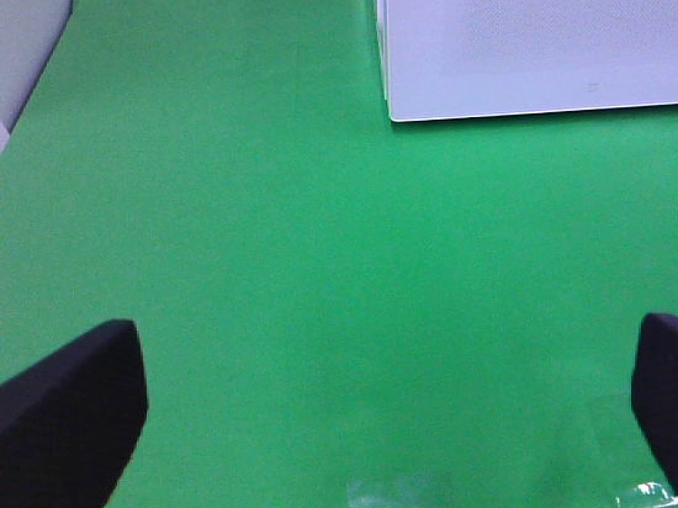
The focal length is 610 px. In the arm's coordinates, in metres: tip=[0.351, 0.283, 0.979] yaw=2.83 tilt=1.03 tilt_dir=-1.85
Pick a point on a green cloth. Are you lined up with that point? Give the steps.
Green cloth: at (387, 315)
Spot straight below the gripper: below the picture
Offset right in the picture ≈ -0.011 m
Offset up in the picture ≈ 0.145 m
Picture right, in the arm's axes = (cos(yaw), sin(yaw)) = (cos(2.83), sin(2.83)) = (-0.952, 0.307)
Picture up, in the arm's axes = (-sin(yaw), cos(yaw)) = (-0.307, -0.952)
Move = offset right * picture right + offset up * picture up = -0.011 * (-0.952, 0.307) + 0.145 * (-0.307, -0.952) = (-0.034, -0.141) m
Goal = tip + move = (0.351, 0.283) + (-0.034, -0.141) = (0.317, 0.142) m
Length of the move = sqrt((-0.034)^2 + (-0.141)^2) = 0.145 m
Lined up (within 0.02 m)? 0.145 >= 0.02, so no
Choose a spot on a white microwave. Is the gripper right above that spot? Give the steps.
White microwave: at (499, 22)
Spot straight below the gripper: below the picture
Offset right in the picture ≈ 0.076 m
Offset up in the picture ≈ 0.341 m
Picture right, in the arm's axes = (cos(yaw), sin(yaw)) = (cos(2.83), sin(2.83)) = (-0.952, 0.307)
Picture up, in the arm's axes = (-sin(yaw), cos(yaw)) = (-0.307, -0.952)
Move = offset right * picture right + offset up * picture up = 0.076 * (-0.952, 0.307) + 0.341 * (-0.307, -0.952) = (-0.177, -0.301) m
Goal = tip + move = (0.351, 0.283) + (-0.177, -0.301) = (0.174, -0.018) m
Length of the move = sqrt((-0.177)^2 + (-0.301)^2) = 0.349 m
Lined up (within 0.02 m)? 0.349 >= 0.02, so no
